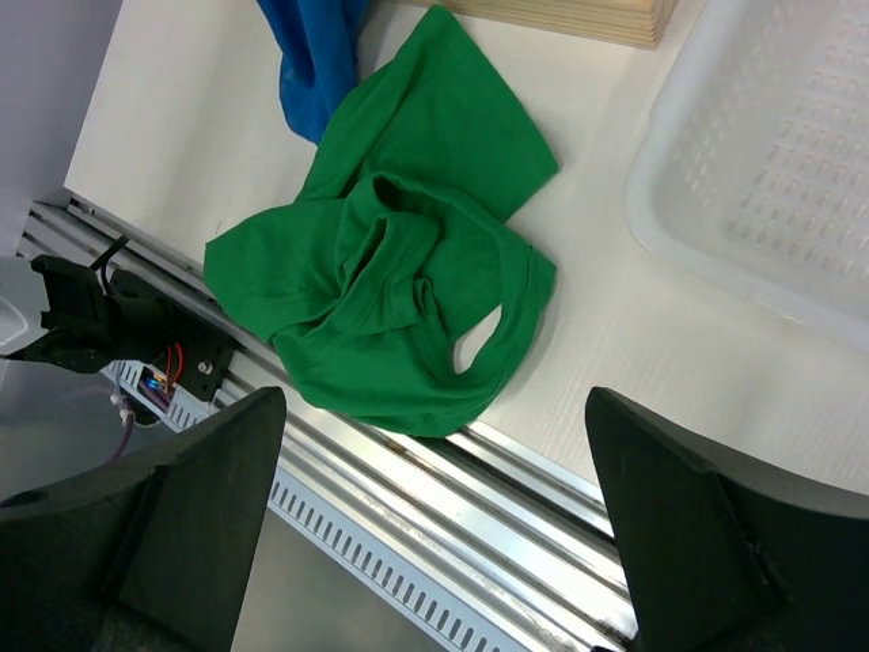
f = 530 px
Is the fabric at pixel (363, 277) to your left, gripper-wise? -> yes
Is the white perforated tray at pixel (747, 190) to your left, gripper-wise? -> no
How far does the fabric at pixel (363, 277) lie from the point of view of this shot? (in millimeters) Use a full sentence. -> The distance from the camera to the fabric at pixel (363, 277) is 379 millimeters.
